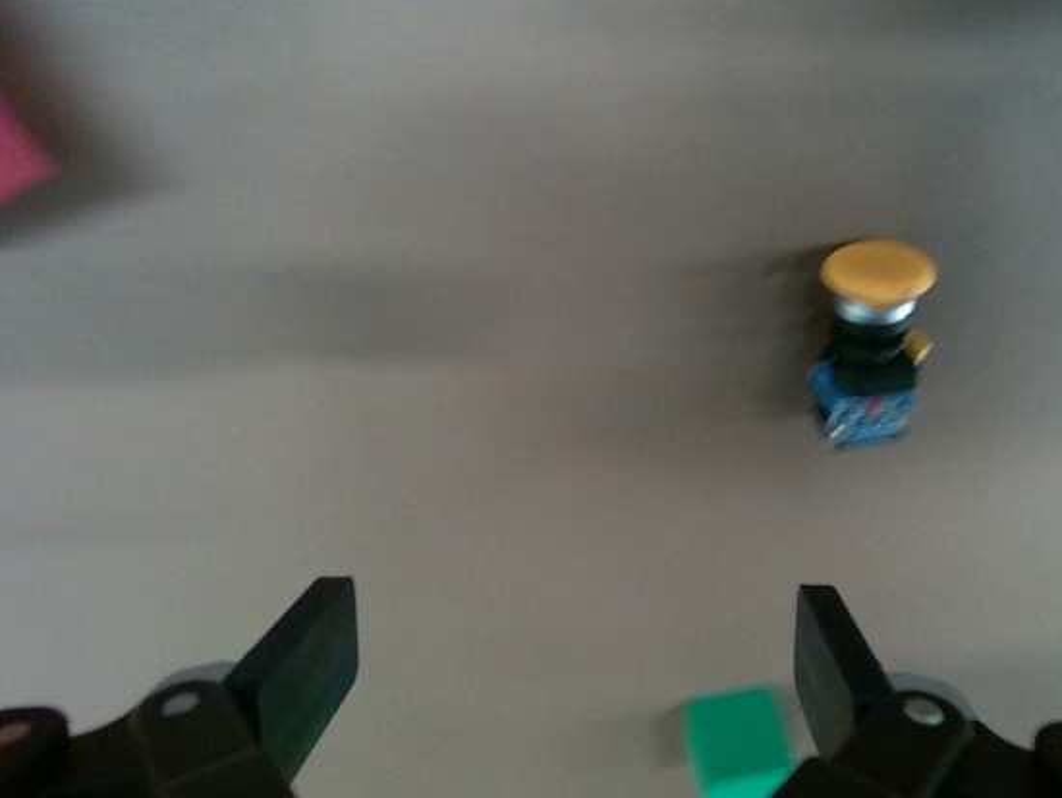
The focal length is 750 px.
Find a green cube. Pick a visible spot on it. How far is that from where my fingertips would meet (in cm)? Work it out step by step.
Where the fingertips would meet: pixel (577, 625), depth ≈ 16.4 cm
Green cube: pixel (736, 731), depth ≈ 40.6 cm
Ahead = object depth − fingertip depth = 40.6 − 16.4 = 24.2 cm
Right of the fingertips ≈ 7.2 cm
Down from the fingertips ≈ 15.0 cm
Straight-line distance = √(ahead² + right² + down²) = √(24.2² + 7.2² + 15.0²) = 29.4 cm
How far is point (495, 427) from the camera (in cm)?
30.8
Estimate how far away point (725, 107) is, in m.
0.257
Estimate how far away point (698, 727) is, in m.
0.410
